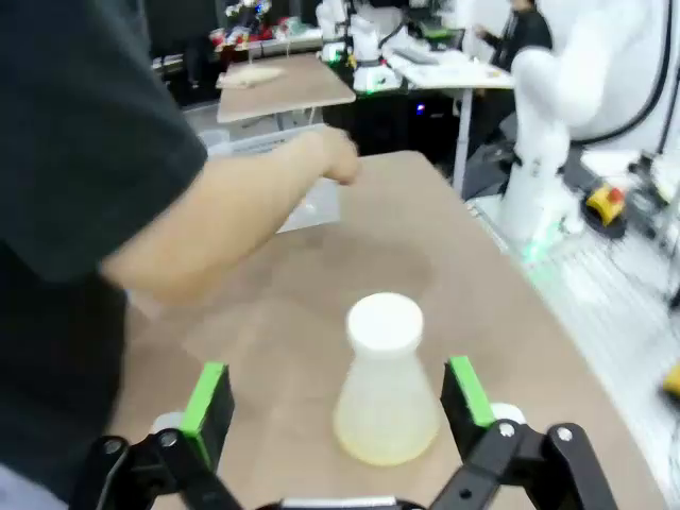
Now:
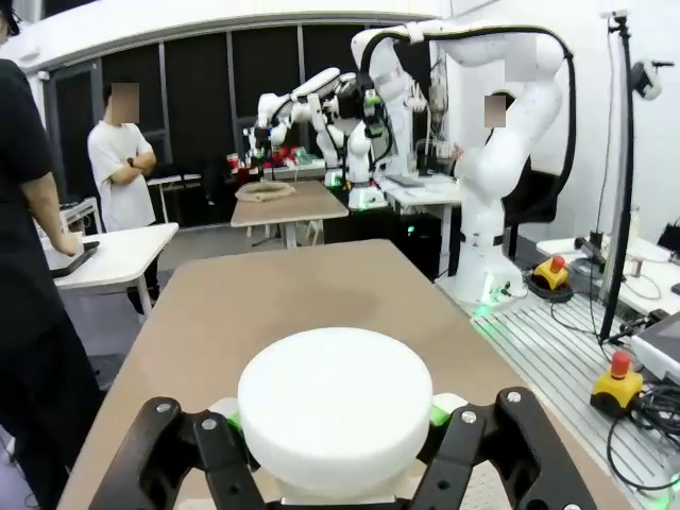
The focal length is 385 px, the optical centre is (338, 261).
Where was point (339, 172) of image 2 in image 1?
[340, 46]
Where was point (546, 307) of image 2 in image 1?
[603, 247]
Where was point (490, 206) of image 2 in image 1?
[553, 127]
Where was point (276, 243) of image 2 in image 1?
[269, 124]
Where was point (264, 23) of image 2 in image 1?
out of view
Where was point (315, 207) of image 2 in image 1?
[314, 91]
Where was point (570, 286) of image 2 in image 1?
[624, 219]
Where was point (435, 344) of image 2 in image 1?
[514, 353]
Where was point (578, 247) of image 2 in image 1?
[631, 171]
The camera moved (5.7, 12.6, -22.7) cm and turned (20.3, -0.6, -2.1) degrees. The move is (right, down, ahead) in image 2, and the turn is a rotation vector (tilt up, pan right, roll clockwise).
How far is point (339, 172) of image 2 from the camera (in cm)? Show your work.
In image 1: (340, 46)
Lens distortion: too large to triangulate
Depth ≈ 275.9 cm
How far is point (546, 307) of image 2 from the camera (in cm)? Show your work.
In image 1: (603, 247)
Lens distortion: too large to triangulate
Depth ≈ 93.2 cm
